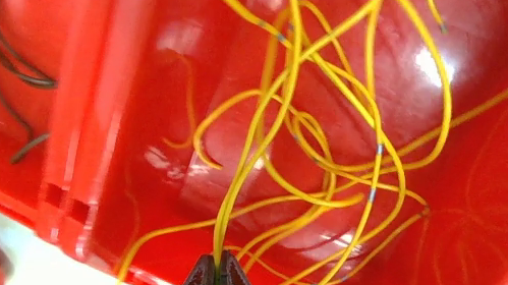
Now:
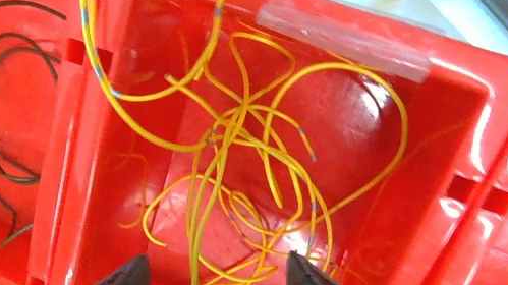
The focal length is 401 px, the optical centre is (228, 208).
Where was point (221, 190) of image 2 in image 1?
[288, 110]
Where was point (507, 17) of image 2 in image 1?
out of view
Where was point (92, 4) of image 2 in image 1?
out of view
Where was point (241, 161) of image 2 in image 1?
[314, 71]
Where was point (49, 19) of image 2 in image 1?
out of view
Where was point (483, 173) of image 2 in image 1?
out of view
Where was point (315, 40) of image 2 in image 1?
out of view
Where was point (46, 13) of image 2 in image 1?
out of view
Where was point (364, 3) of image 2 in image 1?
out of view
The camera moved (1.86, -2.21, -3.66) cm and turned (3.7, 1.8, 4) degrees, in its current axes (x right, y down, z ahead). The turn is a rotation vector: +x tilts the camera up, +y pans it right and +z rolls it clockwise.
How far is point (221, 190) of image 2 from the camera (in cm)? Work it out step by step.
Match in image 1: (288, 110)
Lens distortion: small
Corrected for the turn = (288, 110) rotated by (-3.7, -1.8, -4) degrees = (268, 134)
Shift in y = 134 - 190 = -56 px
Pixels from centre = 134 - 208 = -74 px
Depth = (focal length * move down - pixels from centre * move ahead) / shift = (401 * (-2.21) - (-74) * (-3.66)) / (-56) = (-886.21 - 270.84) / (-56) = -1157.05 / (-56) = 20.7 cm
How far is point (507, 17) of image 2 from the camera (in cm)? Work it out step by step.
Match in image 1: out of view, so can't triangulate
Depth ≈ 16.7 cm
